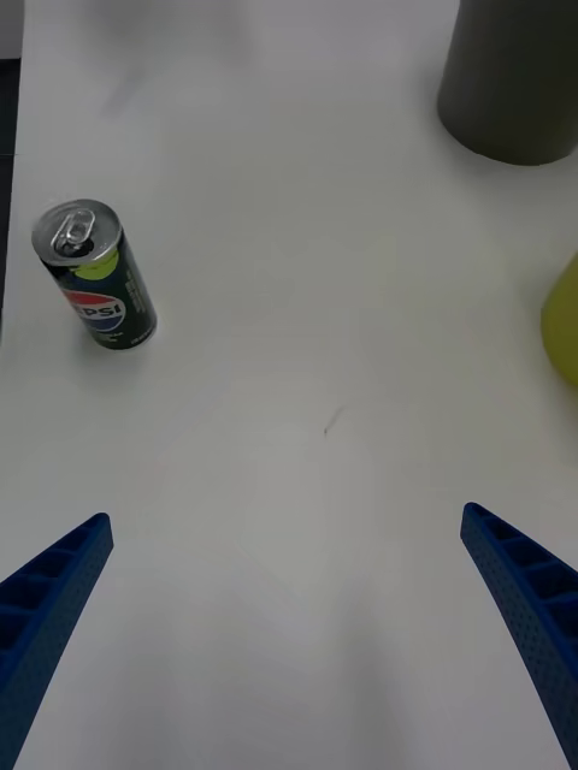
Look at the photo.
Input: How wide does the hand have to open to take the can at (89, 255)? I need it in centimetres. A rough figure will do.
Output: Something like 5 cm.
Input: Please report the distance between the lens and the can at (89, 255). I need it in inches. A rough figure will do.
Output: Close to 11 in.
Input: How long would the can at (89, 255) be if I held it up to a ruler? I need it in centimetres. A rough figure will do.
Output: My estimate is 11 cm.
